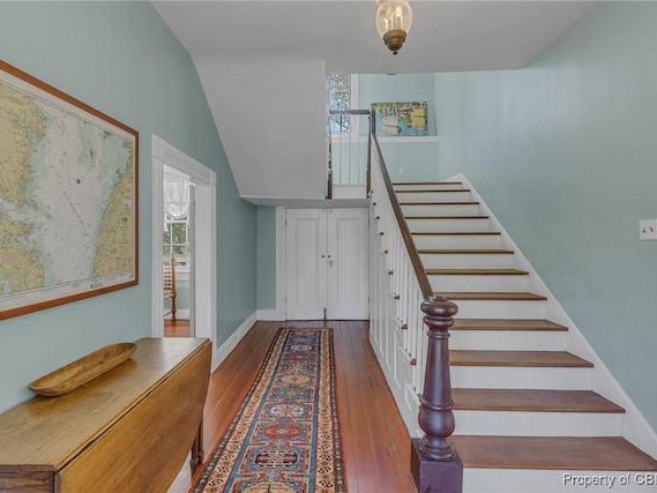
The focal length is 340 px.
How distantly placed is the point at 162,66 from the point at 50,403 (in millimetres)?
1927

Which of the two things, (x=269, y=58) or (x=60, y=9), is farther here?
(x=269, y=58)

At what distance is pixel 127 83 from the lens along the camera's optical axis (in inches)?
67.3

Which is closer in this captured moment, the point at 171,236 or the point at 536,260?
the point at 536,260

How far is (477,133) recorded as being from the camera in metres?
3.95

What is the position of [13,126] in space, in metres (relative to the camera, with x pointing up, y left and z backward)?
(0.38, 1.00, -1.03)

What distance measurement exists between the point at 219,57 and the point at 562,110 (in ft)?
8.31

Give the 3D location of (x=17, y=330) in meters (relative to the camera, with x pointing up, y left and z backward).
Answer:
(-0.28, 1.03, -1.08)

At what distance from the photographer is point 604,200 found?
207 cm

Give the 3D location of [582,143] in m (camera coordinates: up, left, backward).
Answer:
(0.67, -1.65, -2.25)

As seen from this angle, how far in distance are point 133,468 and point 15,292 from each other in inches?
26.9

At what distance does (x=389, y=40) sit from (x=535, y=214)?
215 cm

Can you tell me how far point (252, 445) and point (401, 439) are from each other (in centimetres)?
92

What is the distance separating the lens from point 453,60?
2731 mm

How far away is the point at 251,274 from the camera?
4.88 metres

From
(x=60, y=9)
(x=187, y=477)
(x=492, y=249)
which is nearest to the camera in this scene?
(x=60, y=9)

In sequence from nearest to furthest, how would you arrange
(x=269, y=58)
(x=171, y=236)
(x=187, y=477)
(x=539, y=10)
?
(x=187, y=477), (x=539, y=10), (x=269, y=58), (x=171, y=236)

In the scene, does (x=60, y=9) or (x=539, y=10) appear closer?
(x=60, y=9)

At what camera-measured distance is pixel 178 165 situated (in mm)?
2329

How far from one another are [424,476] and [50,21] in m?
2.38

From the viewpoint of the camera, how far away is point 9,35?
1.06 metres

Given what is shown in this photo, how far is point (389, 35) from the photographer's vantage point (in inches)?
50.2

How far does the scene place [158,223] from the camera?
2044mm
